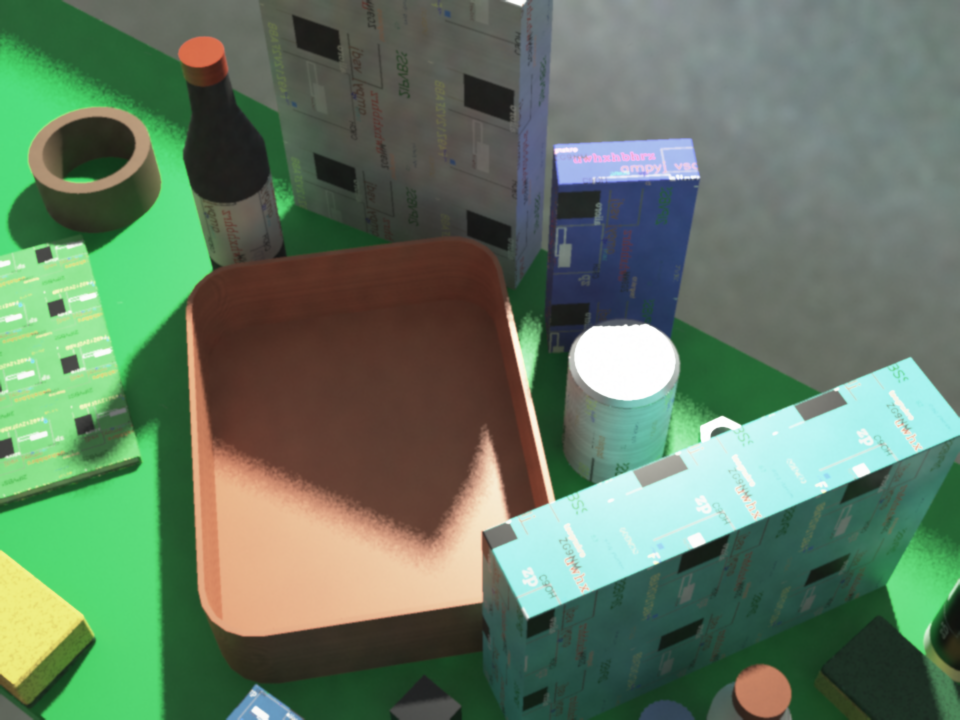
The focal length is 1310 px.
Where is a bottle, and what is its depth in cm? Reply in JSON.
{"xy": [227, 164], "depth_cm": 92.9}
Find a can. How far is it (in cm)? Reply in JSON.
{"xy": [618, 398], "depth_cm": 85.8}
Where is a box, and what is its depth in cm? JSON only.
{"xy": [710, 547], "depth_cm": 70.8}
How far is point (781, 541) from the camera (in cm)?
74.7
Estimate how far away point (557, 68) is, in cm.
122.4
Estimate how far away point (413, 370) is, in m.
1.00
